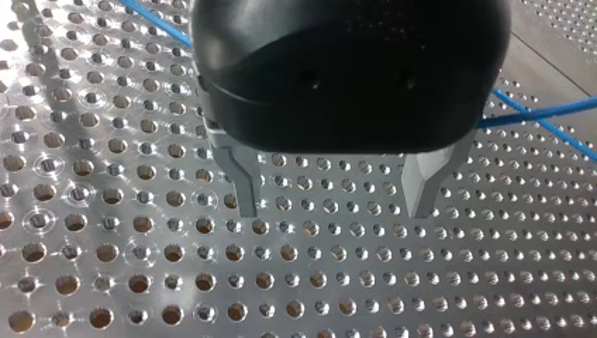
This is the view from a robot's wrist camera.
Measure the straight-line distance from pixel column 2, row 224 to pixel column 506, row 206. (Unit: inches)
11.4 in.

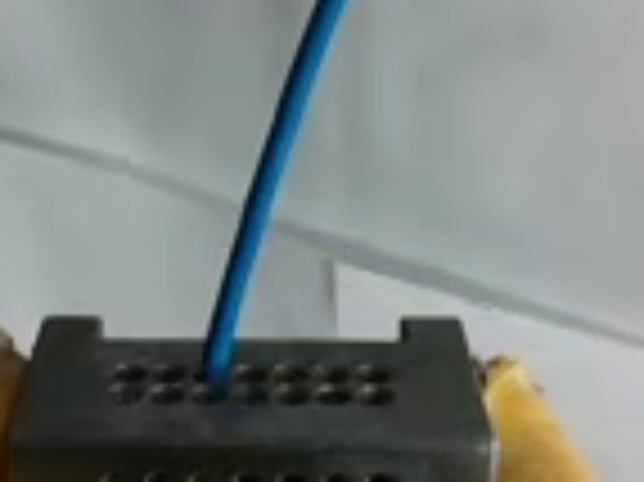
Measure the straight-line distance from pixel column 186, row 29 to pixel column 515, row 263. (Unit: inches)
4.9 in.

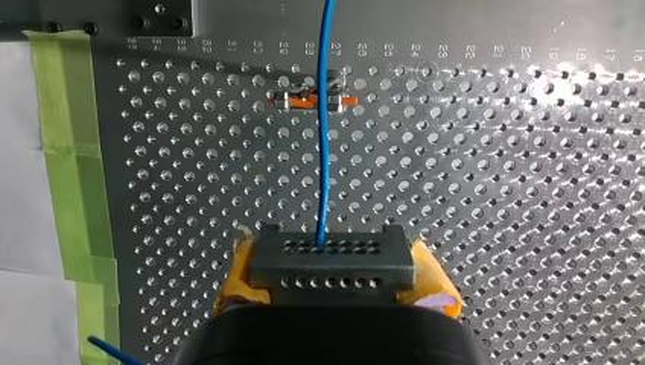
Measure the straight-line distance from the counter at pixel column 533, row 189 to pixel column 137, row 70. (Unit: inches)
13.0 in.

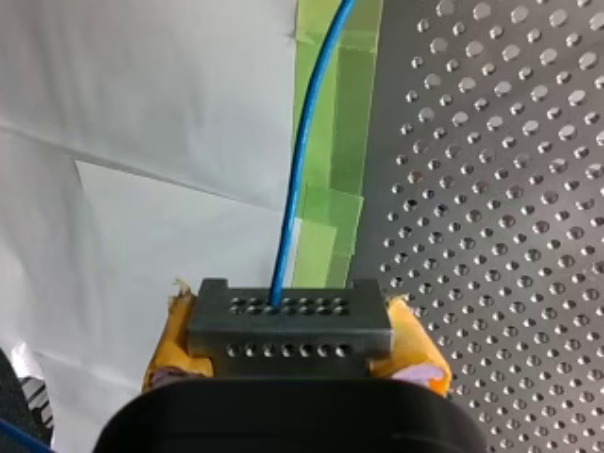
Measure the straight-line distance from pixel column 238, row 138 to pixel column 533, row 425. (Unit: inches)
11.8 in.

